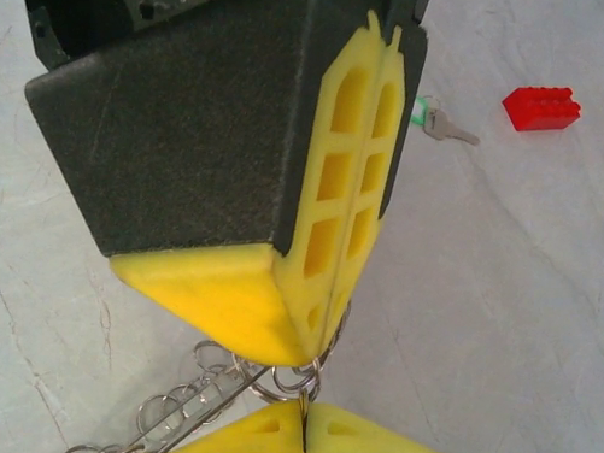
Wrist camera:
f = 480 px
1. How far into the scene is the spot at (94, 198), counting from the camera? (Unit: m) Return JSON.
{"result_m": 0.080}
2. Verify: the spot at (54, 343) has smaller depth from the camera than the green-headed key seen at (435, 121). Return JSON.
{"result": true}
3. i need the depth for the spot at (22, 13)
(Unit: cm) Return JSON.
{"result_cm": 28.0}
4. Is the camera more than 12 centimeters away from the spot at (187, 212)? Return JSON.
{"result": false}
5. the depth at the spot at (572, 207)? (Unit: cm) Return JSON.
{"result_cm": 39.6}
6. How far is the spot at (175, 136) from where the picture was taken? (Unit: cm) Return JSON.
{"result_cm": 6.9}
